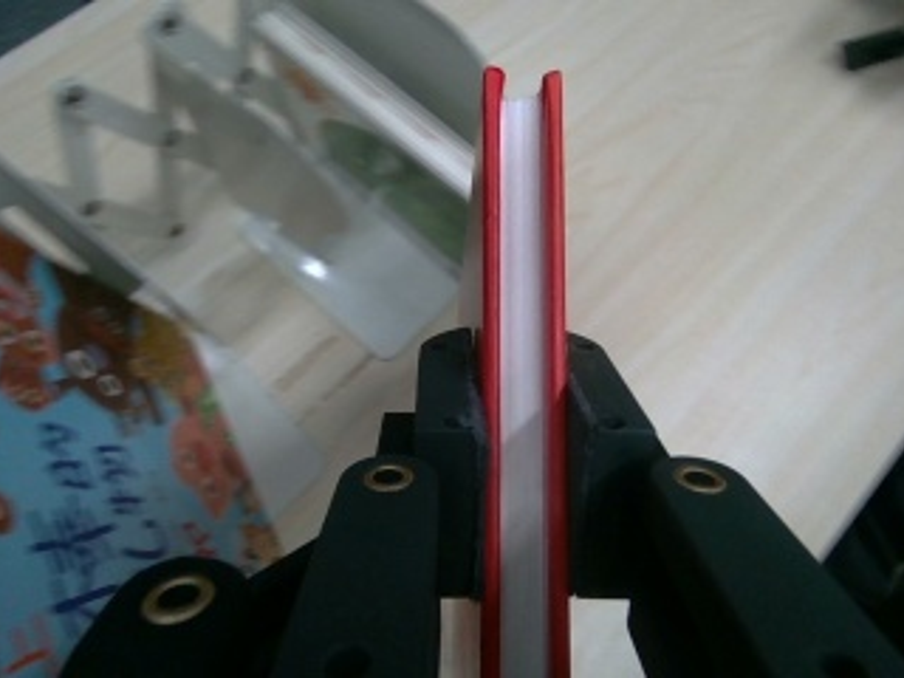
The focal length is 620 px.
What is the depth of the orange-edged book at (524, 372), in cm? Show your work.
True span: about 1.3 cm
Opposite edges: (482, 373), (567, 372)
Span in the image = sqrt((567 - 482)^2 + (373 - 372)^2) = 85 px
Depth = focal length * true span / span in the image = 620 * 1.3 / 85 = 9.5 cm
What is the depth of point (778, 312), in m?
0.39
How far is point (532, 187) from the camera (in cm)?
9.9
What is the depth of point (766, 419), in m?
0.37
